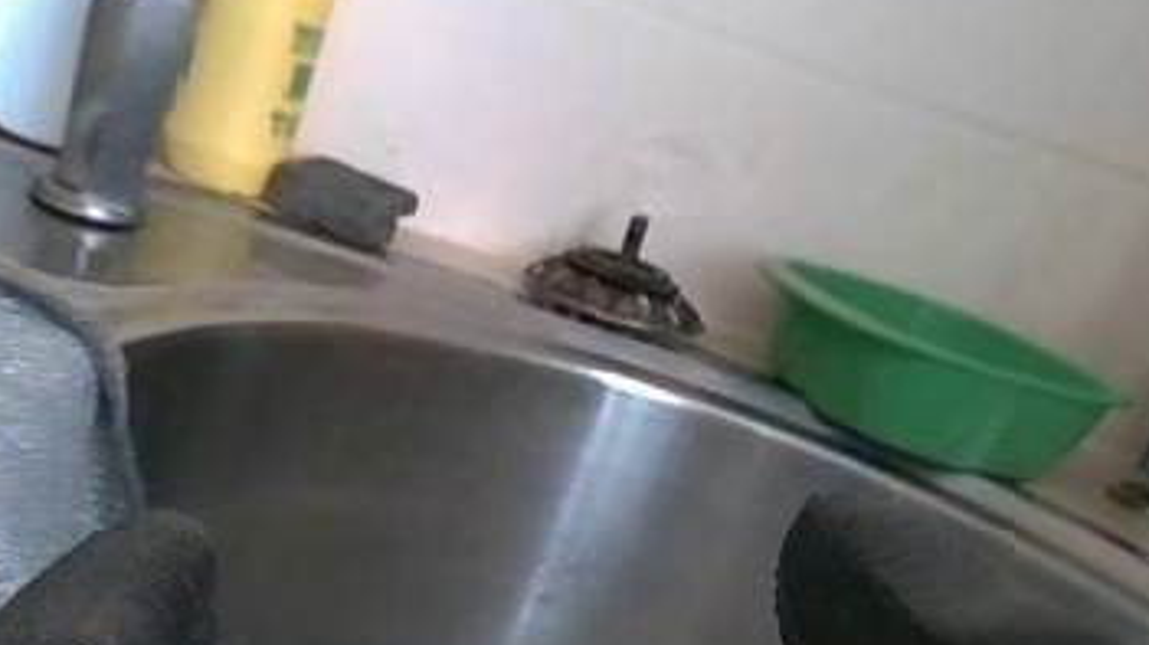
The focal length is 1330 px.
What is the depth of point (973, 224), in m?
0.583
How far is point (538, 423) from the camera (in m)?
0.489
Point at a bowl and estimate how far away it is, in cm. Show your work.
Position in the image: (921, 378)
Endpoints: (781, 324), (1084, 438)
Size in the image = sqrt((1084 - 781)^2 + (438 - 324)^2) = 324 px
True size ≈ 12.5 cm
Depth = focal length * true size / size in the image = 1330 * 12.5 / 324 = 51.3 cm
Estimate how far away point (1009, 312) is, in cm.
59.8
